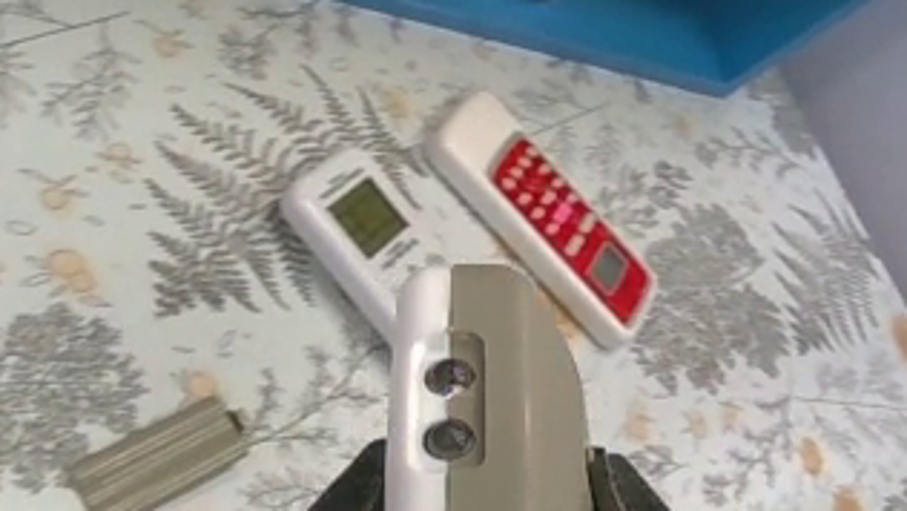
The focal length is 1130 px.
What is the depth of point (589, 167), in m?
0.58
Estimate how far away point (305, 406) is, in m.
0.41
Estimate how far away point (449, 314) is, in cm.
12.1
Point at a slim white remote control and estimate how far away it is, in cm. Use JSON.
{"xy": [497, 170], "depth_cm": 50.9}
